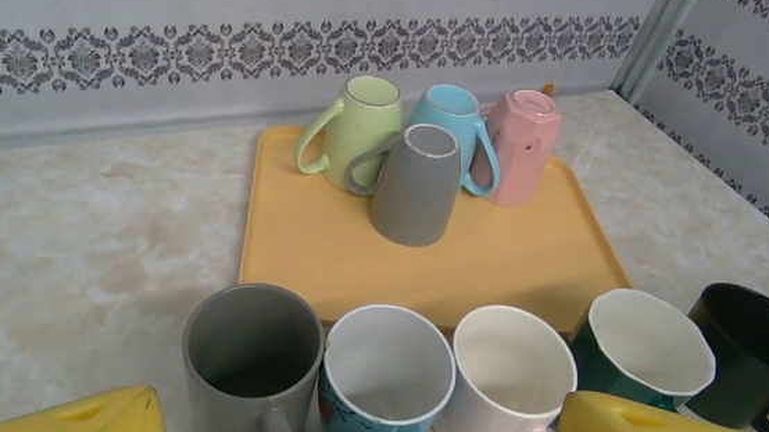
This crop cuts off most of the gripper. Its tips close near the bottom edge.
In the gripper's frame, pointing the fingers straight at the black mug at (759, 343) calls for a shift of 301 mm right and 192 mm down.
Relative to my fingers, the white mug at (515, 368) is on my right.
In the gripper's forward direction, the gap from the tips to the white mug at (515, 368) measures 233 mm.
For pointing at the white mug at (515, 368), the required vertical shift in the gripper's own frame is down.
